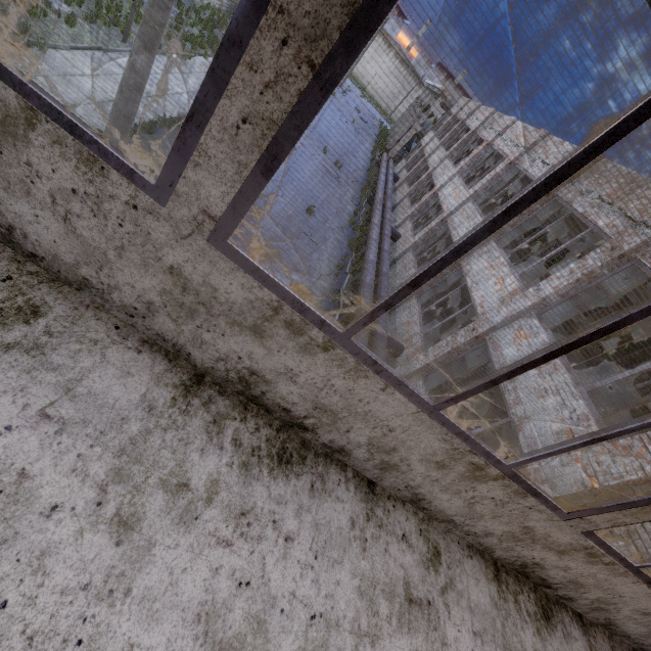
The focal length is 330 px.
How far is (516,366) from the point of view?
1.60 metres

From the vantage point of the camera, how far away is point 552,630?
2.93 m

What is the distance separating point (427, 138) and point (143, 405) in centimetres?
3653

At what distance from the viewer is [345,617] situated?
1779 mm

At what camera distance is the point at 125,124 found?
8154mm

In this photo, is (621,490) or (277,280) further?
(621,490)

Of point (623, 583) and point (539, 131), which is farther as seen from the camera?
point (539, 131)

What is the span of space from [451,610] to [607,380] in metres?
5.83

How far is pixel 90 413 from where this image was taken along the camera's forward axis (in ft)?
4.95

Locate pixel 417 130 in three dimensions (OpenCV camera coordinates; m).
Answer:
(9.43, -20.05, 33.58)

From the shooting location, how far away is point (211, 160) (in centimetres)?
123

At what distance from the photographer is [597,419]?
19.0 feet

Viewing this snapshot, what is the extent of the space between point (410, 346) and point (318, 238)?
21.8 feet

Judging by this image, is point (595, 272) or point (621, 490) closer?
point (621, 490)

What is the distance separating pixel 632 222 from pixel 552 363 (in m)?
4.00

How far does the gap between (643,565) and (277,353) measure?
3.38 metres

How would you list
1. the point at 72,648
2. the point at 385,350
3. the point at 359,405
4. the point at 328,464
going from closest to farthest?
the point at 72,648 → the point at 359,405 → the point at 328,464 → the point at 385,350

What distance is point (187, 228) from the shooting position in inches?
55.9

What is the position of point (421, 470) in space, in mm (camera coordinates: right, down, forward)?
(664, 1005, 2267)

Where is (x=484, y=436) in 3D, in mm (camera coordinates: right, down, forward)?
(6052, 4235, 12449)

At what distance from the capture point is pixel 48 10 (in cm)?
1072

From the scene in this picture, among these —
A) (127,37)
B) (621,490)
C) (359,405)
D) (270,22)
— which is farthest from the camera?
(127,37)

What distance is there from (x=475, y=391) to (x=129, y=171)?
75.0 inches
